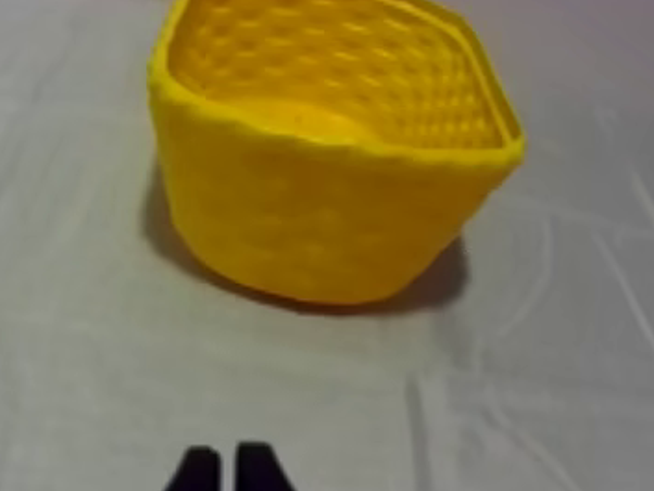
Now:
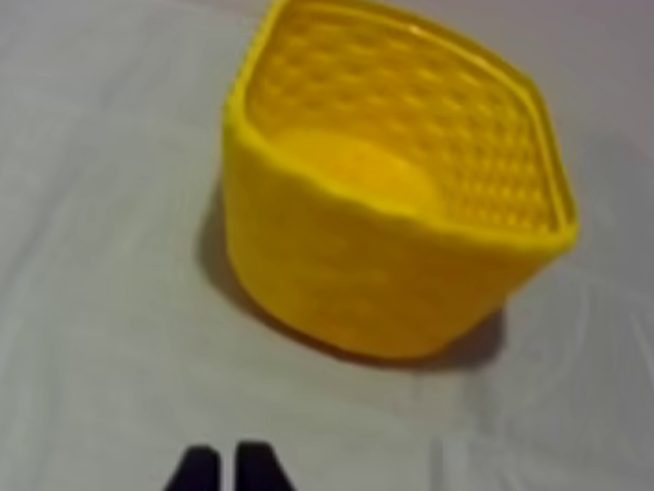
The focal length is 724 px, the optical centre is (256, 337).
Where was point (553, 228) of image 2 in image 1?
[499, 146]
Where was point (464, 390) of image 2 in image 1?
[433, 328]
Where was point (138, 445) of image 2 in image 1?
[99, 420]
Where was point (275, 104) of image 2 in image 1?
[206, 76]
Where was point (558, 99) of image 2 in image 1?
[494, 44]
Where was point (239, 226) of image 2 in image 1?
[178, 187]
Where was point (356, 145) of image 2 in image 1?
[293, 107]
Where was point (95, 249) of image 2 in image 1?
[38, 235]
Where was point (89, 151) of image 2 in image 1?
[24, 144]
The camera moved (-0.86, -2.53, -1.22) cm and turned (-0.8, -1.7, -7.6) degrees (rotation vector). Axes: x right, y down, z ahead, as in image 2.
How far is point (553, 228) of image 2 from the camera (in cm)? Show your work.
In image 1: (499, 146)
Lens distortion: too large to triangulate
Depth ≈ 34.4 cm
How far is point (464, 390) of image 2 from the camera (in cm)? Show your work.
In image 1: (433, 328)
Lens distortion: too large to triangulate
Depth ≈ 38.2 cm
